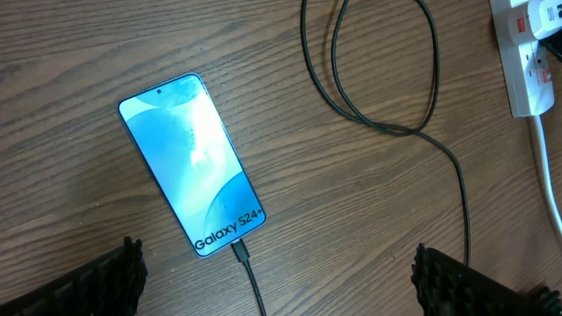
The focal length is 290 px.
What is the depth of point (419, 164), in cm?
36.0
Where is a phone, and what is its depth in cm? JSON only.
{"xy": [170, 118], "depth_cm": 24.9}
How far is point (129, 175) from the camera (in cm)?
24.8
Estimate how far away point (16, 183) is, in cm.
22.1
